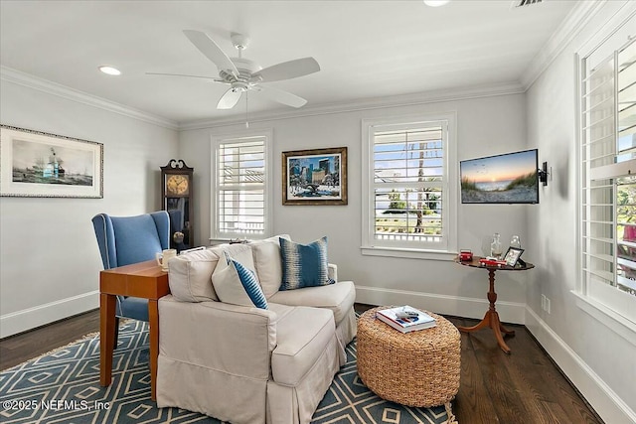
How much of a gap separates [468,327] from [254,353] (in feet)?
7.88

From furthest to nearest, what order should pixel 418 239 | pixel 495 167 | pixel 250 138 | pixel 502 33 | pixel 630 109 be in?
pixel 250 138, pixel 418 239, pixel 495 167, pixel 502 33, pixel 630 109

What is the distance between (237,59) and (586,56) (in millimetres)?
2342

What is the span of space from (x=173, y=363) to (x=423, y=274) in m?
2.70

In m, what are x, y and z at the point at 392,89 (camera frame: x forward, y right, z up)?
(3.48, 0.82, 1.36)

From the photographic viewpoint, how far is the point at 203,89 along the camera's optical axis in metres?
3.45

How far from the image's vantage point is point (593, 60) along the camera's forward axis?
79.0 inches

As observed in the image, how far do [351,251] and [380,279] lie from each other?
1.58ft

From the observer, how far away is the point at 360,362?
84.1 inches

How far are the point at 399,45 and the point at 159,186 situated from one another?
383 cm

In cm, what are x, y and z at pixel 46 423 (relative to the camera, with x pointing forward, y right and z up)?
(182, -158, -123)

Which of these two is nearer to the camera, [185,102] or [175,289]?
[175,289]

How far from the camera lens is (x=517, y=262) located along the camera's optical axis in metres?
2.78

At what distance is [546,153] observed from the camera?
2752mm

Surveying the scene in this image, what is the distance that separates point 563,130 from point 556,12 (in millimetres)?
824

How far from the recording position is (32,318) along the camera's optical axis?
317cm

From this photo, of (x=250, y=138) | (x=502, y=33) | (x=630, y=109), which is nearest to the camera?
(x=630, y=109)

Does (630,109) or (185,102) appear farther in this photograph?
(185,102)

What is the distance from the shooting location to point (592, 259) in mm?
2047

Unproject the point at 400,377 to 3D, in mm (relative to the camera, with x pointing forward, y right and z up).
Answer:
(1899, 503, -1006)

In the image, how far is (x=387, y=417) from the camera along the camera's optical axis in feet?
6.09

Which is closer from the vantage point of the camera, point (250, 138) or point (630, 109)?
point (630, 109)

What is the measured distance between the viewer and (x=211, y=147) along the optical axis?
4.71m
